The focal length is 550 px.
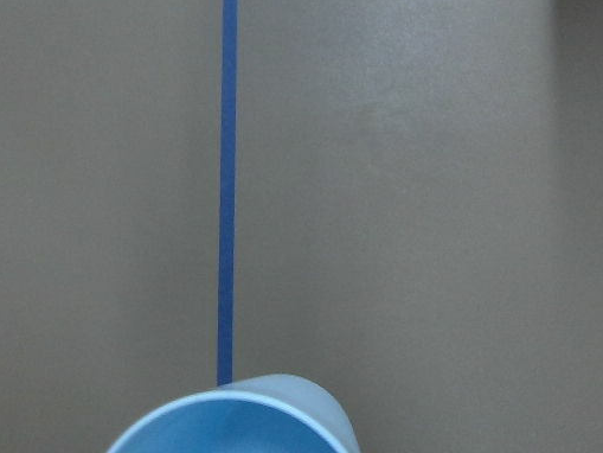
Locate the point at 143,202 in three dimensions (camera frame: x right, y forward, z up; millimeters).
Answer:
(-105, 370, 16)

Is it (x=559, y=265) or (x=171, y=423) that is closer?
(x=171, y=423)

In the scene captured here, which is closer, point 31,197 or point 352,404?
point 352,404

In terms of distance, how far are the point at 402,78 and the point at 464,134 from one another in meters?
0.055

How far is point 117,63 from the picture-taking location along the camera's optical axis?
0.378 metres

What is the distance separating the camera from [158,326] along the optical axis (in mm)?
364

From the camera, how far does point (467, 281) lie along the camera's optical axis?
0.344 metres

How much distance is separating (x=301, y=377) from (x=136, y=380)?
108 millimetres

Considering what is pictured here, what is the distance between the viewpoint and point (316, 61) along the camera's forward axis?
363mm

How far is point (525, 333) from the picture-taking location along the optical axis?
1.111 ft

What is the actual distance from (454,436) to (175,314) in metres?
0.193

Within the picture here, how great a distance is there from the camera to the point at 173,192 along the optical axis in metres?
0.368

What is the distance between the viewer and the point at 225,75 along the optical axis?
14.54 inches

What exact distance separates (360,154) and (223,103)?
9.9 centimetres

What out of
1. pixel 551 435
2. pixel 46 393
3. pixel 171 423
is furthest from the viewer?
pixel 46 393

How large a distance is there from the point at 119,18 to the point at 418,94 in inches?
8.38

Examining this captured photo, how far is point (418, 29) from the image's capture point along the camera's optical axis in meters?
0.357

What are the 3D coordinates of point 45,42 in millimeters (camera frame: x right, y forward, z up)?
(-178, 384, 129)

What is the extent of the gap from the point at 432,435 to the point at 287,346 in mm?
106

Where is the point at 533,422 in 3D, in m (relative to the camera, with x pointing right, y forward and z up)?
(0.143, 0.335, -0.121)

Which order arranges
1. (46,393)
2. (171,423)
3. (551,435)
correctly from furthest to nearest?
(46,393) > (551,435) > (171,423)

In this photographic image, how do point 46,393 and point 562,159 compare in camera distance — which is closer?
point 562,159

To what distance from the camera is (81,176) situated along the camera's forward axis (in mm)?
376
